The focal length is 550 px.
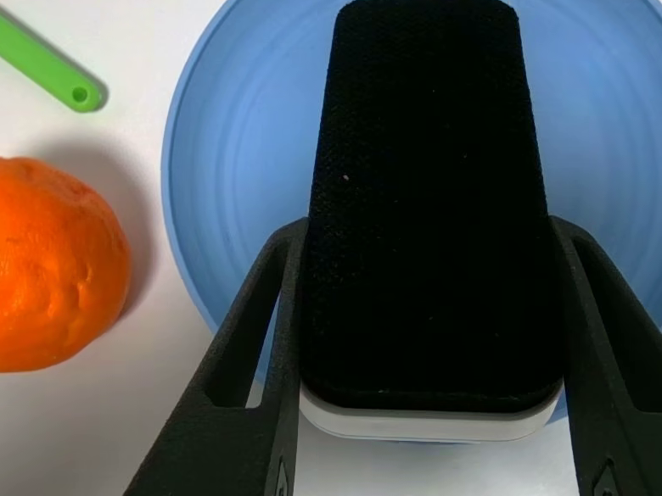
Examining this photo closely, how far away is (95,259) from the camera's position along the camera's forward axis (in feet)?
0.63

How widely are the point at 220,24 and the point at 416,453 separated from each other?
184mm

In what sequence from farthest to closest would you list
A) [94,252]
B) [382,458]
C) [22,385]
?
[22,385], [382,458], [94,252]

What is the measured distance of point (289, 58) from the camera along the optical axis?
23.5cm

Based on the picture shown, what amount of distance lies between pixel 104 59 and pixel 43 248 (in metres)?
0.12

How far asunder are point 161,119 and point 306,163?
0.07 m

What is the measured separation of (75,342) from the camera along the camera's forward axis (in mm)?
198

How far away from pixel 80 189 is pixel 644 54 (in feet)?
0.71

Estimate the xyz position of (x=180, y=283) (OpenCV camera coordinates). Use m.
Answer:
(-0.062, 0.015, 0.235)

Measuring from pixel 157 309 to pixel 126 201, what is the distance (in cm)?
4.9

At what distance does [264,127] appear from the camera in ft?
0.77

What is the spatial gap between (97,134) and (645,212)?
232 millimetres

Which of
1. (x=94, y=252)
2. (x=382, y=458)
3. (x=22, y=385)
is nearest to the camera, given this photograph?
(x=94, y=252)

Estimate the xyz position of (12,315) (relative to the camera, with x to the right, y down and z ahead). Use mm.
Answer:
(-96, 21, 173)

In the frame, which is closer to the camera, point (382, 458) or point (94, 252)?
point (94, 252)

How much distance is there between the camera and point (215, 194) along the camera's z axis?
8.94 inches

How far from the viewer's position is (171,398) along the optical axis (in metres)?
0.23

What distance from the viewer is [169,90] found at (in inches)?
9.90

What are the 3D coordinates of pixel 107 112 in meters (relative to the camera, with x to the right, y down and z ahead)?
(-0.098, -0.060, 0.253)

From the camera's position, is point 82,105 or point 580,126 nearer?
point 580,126

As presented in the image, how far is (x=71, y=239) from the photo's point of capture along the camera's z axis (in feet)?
0.60

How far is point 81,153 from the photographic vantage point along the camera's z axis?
25.1 centimetres

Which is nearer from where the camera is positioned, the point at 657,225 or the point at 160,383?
the point at 657,225
